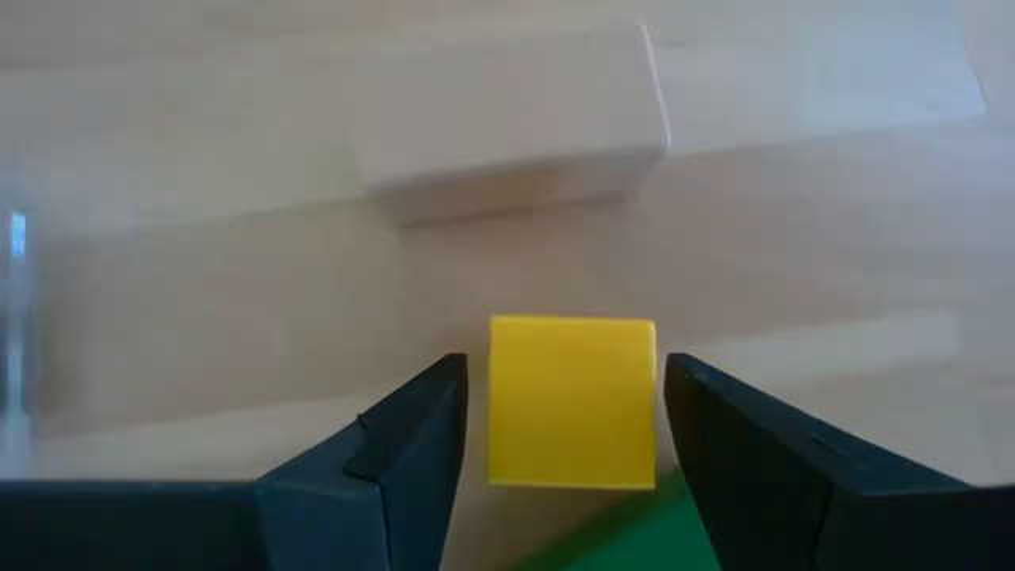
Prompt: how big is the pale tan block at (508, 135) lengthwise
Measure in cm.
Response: 6.1 centimeters

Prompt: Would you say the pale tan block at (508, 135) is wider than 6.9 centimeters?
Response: no

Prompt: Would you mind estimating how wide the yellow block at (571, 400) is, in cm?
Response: 3.0 centimeters

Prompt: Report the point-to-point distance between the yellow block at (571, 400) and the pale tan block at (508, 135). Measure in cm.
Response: 5.2 centimeters

